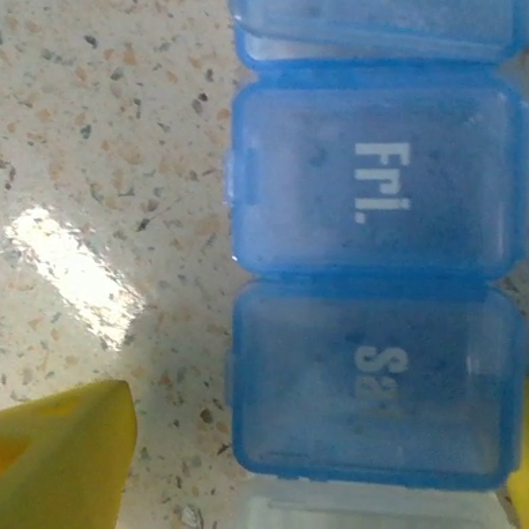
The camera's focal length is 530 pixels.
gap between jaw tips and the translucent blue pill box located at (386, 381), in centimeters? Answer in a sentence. The gap from the gripper tips to the translucent blue pill box located at (386, 381) is around 2.4 centimeters.
